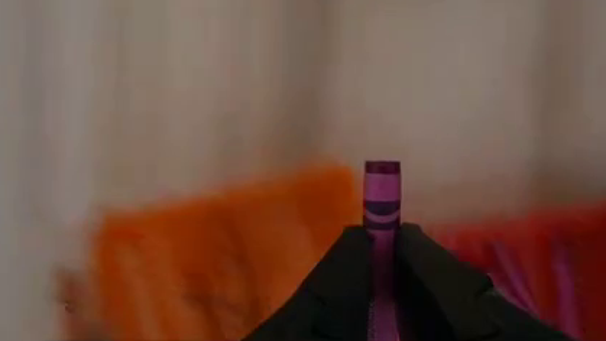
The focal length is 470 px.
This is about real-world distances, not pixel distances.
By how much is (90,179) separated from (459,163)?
0.194 metres

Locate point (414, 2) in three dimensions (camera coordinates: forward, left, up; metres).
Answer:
(0.238, -0.058, 0.087)

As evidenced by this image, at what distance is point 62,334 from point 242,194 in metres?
0.122

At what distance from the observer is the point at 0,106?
24.9 centimetres

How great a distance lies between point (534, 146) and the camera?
244 millimetres

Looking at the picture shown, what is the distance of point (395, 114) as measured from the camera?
244 mm

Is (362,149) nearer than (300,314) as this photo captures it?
No

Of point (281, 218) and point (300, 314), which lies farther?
point (281, 218)

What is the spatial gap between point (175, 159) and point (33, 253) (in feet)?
0.293

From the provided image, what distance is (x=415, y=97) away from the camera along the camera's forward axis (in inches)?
9.57

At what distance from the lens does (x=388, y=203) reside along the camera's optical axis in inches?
3.79

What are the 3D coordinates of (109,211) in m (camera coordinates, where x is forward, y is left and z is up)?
(0.253, 0.100, -0.021)

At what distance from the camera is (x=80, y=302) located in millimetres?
258

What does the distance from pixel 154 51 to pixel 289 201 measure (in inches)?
4.06

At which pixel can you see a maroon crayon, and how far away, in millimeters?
[382, 198], 96 millimeters

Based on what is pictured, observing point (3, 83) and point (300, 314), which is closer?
point (300, 314)

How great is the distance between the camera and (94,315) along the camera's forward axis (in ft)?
0.847

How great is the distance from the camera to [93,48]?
24.5 centimetres
